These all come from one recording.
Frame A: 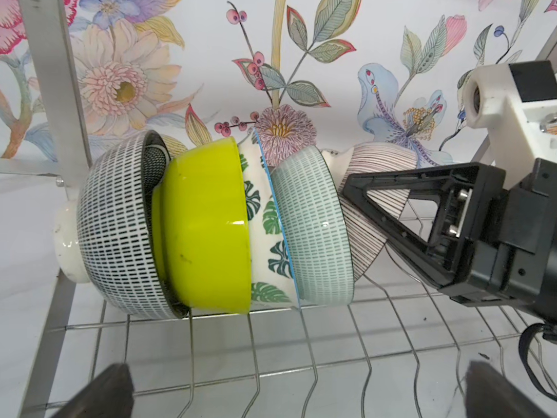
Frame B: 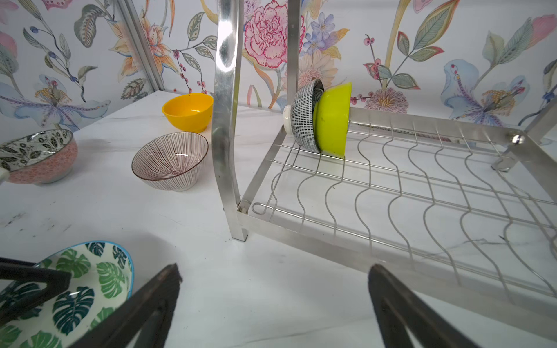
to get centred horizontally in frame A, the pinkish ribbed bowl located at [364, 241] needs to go left.
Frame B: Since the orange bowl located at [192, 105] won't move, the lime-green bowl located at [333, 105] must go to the left in the image to meet it.
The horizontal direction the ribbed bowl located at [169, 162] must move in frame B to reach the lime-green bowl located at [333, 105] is right.
